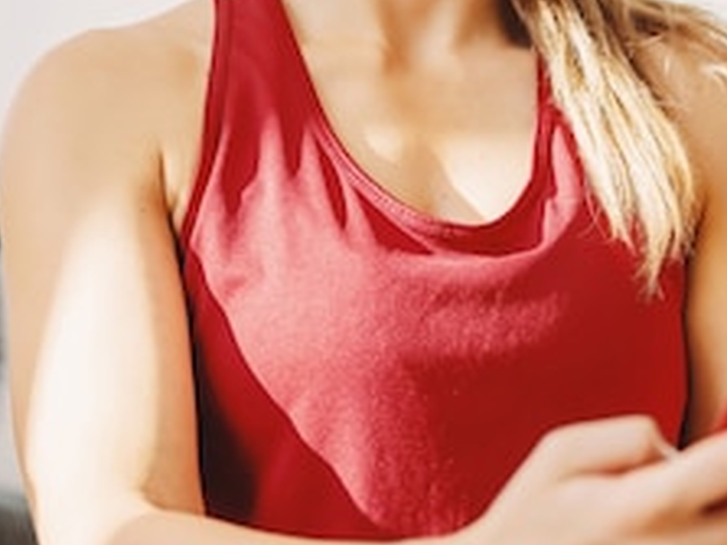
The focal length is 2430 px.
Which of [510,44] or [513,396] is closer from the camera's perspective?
[513,396]

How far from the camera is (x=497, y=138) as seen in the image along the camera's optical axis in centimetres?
120

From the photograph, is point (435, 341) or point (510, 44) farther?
point (510, 44)

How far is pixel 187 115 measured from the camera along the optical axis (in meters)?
1.17

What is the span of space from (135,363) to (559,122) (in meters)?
0.25

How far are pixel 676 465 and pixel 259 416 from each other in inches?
13.7

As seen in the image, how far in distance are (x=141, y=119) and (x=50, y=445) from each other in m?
0.18

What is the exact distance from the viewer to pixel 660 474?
0.78 meters

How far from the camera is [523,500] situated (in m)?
0.80

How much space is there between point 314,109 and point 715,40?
239 millimetres

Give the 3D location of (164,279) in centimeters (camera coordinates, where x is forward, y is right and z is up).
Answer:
(111, -9, 0)

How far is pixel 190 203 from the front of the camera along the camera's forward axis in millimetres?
1148

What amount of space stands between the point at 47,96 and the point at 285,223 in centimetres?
14

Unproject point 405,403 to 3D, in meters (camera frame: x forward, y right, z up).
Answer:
(1.07, 0.02, -0.06)

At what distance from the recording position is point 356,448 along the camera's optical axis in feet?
3.50

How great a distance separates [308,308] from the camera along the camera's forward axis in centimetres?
109

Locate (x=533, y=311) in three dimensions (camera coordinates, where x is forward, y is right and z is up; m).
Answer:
(1.09, 0.08, -0.02)

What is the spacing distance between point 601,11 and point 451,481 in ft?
1.02

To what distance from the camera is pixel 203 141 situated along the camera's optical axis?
45.8 inches

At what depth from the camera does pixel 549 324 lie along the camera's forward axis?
1089 millimetres
